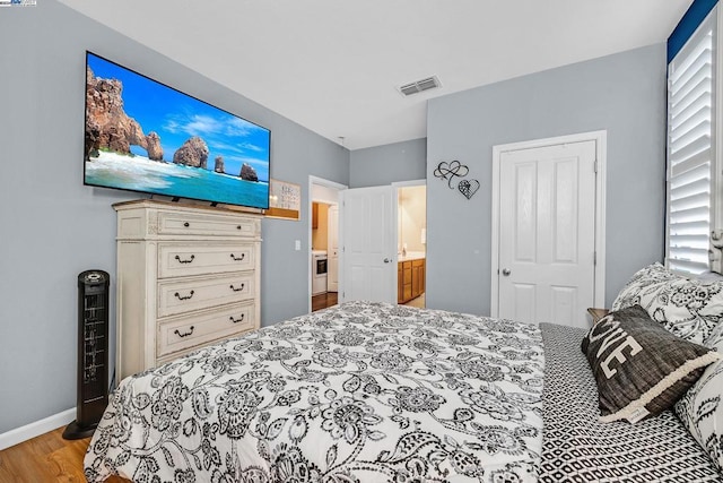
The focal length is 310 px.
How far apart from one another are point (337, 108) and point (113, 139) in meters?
2.15

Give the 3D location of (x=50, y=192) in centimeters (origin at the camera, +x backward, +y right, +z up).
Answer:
(-192, -193, 30)

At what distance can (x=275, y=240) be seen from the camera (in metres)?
3.58

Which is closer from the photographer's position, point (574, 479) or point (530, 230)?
point (574, 479)

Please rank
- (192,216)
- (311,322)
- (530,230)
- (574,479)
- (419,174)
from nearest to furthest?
(574,479) < (311,322) < (192,216) < (530,230) < (419,174)

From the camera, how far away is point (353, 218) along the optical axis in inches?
188

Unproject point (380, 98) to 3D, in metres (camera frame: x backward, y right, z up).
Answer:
(-3.26, 0.20, 1.50)

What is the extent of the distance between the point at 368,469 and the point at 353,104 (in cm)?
337

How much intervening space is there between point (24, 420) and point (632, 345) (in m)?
3.05

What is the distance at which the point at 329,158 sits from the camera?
14.8 ft

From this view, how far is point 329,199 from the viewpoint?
21.6 feet

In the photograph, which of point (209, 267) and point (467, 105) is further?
point (467, 105)

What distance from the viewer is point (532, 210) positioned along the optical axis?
284cm

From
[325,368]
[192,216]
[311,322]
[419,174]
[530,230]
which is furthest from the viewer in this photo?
[419,174]

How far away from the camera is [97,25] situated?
2125 millimetres

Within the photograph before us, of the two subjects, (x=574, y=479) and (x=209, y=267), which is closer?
(x=574, y=479)

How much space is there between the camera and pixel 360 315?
2059 mm

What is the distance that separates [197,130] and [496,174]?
2705mm

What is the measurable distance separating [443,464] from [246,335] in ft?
3.87

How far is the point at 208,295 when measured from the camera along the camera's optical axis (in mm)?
2363

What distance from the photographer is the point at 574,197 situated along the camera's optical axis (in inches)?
106

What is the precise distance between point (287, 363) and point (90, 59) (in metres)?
2.27

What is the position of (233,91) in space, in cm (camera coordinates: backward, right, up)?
(-309, -128, 150)
